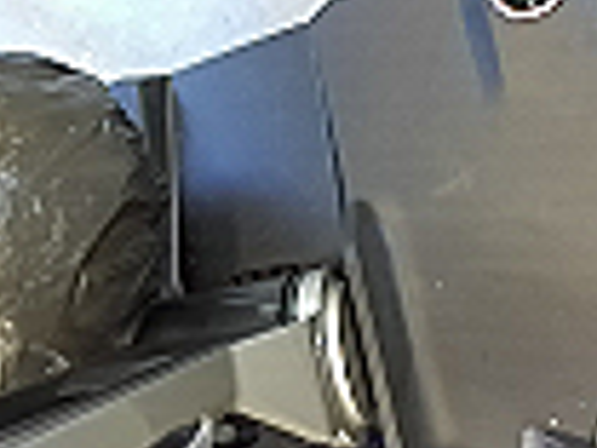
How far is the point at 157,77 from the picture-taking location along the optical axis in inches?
22.20

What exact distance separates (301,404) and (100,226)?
162mm

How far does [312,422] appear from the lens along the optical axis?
1.032ft

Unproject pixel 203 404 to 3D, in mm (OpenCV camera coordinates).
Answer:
(-41, 79, 230)

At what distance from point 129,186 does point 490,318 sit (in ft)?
0.88

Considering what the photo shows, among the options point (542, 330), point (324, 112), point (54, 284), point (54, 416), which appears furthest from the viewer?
point (324, 112)

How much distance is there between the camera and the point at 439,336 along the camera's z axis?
0.38 metres

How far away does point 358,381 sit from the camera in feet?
1.18

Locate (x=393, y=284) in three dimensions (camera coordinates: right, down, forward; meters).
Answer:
(0.072, 0.045, 0.394)

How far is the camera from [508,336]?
368 millimetres

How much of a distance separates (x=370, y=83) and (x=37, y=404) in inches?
12.92

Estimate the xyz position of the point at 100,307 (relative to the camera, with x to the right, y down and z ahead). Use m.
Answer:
(-0.124, 0.052, 0.328)

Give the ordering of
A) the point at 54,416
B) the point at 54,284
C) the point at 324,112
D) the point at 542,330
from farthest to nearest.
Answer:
the point at 324,112
the point at 542,330
the point at 54,284
the point at 54,416

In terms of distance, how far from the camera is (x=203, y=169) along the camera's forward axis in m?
0.52

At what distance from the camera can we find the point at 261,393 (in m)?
0.28

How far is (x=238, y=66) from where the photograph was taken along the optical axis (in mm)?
528

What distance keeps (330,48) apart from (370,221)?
16.0cm

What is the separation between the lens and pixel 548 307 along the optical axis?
362mm

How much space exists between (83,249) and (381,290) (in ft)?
0.69

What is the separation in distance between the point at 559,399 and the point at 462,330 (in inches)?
3.00

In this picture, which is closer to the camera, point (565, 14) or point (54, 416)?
point (54, 416)

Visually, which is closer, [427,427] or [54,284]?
[54,284]

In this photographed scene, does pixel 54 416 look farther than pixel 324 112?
No
